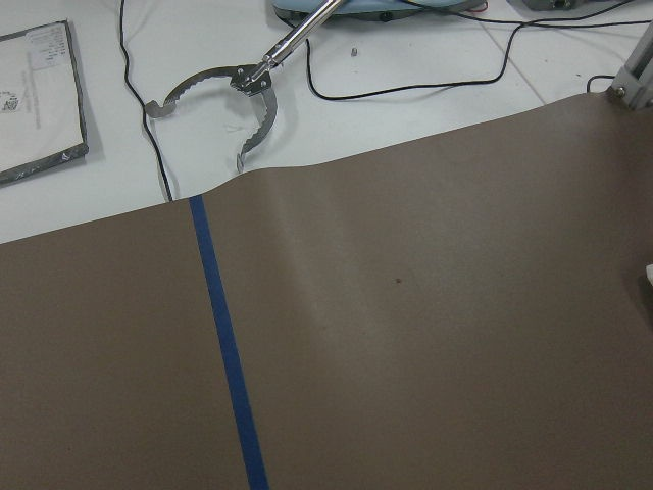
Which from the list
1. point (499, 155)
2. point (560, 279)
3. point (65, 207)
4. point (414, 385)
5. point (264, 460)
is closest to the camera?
point (264, 460)

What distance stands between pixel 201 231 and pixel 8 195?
0.954ft

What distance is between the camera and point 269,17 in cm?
65.3

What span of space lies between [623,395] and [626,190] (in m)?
0.16

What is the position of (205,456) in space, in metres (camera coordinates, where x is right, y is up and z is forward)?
(-0.069, -0.119, 0.270)

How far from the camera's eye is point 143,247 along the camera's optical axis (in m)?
0.34

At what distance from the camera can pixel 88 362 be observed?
299mm

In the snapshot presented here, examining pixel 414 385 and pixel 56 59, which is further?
pixel 56 59

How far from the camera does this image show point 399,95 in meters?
0.57

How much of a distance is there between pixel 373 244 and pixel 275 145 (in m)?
0.24

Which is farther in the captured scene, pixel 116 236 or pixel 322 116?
pixel 322 116

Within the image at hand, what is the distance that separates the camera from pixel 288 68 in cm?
59.9

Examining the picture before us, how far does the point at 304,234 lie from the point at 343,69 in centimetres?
33.2

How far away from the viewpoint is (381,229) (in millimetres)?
348

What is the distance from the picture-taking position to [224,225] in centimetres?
35.0

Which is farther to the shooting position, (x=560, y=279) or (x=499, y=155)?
(x=499, y=155)

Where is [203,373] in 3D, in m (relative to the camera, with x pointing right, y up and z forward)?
(-0.077, -0.078, 0.294)

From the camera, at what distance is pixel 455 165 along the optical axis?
377 mm

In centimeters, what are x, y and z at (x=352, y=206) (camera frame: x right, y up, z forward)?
(1.9, 3.1, 35.8)

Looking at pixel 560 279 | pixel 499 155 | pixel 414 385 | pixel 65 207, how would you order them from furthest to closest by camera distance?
1. pixel 65 207
2. pixel 499 155
3. pixel 560 279
4. pixel 414 385

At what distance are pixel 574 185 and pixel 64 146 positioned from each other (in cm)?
51.4

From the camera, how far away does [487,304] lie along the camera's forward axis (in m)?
0.32

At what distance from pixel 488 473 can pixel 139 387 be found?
0.689 ft
